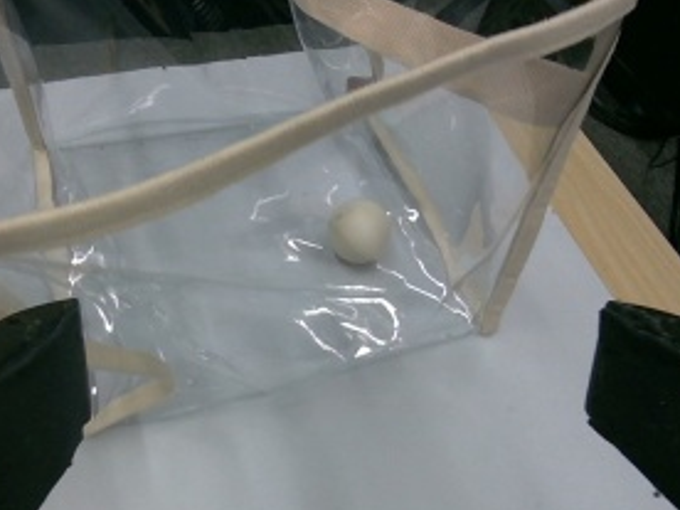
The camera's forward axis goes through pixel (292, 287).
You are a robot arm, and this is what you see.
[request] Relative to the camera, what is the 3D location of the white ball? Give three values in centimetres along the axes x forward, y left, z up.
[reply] [33.5, -4.3, 4.0]
